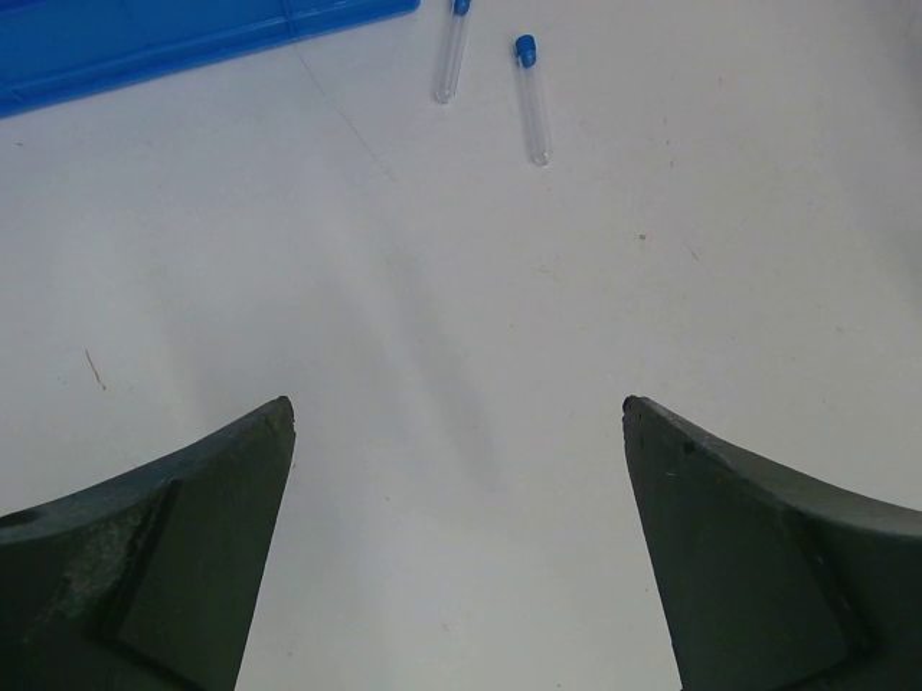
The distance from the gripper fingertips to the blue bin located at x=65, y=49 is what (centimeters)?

32.3 centimeters

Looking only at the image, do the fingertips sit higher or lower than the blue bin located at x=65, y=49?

lower

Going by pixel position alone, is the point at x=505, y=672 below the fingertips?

yes

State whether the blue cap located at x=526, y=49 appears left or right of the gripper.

right

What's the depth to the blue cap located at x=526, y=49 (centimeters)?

36.7 centimeters

